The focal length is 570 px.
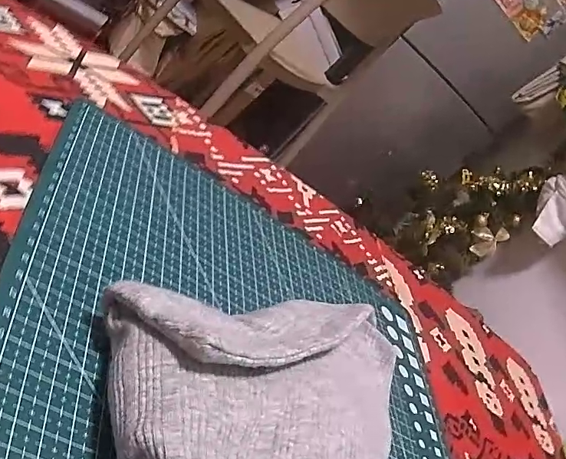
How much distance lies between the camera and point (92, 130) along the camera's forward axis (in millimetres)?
302

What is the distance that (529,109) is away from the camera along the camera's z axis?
61.56 inches

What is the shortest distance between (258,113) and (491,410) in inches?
57.60

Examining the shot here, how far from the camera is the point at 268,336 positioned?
0.214 metres

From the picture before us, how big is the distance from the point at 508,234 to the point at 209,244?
148.6 cm

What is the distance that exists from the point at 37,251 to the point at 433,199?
160.7 centimetres

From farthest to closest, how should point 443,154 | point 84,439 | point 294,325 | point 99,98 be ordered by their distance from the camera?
point 443,154 → point 99,98 → point 294,325 → point 84,439

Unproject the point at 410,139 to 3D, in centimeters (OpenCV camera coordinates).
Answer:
(41.0, -29.9, 179.3)

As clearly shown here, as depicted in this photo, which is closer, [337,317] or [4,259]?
[4,259]

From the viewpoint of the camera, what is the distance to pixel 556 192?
1479 millimetres

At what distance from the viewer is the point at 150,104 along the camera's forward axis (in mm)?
386

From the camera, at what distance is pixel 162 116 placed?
1.264ft

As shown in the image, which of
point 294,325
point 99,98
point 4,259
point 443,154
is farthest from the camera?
point 443,154

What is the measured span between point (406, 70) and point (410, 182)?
375 millimetres

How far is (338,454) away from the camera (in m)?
0.200

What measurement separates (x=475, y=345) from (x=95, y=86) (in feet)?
1.372

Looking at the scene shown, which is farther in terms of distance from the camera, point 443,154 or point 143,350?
point 443,154

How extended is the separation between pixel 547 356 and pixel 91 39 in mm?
1574

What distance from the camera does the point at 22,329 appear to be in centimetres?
17.9

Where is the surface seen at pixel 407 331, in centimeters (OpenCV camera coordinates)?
(9.6, 7.4, 42.4)

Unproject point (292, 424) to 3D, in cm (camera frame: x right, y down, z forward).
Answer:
(0.4, 6.8, 19.3)

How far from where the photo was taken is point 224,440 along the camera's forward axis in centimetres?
16.9
